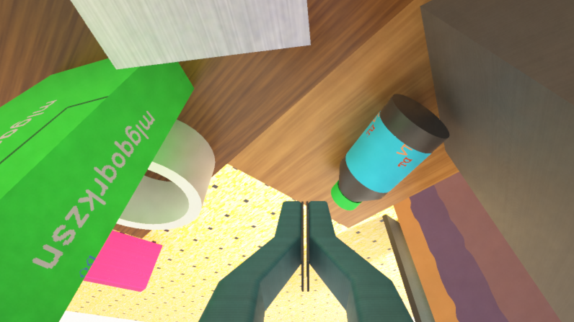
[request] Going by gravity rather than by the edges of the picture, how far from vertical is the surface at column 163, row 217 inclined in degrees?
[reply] 0°
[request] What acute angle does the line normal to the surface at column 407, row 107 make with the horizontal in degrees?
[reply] 0°
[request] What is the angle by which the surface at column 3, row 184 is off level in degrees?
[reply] 90°
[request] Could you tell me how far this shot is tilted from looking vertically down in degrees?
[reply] 45°
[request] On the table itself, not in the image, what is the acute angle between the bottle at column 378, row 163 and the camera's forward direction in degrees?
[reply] 22°
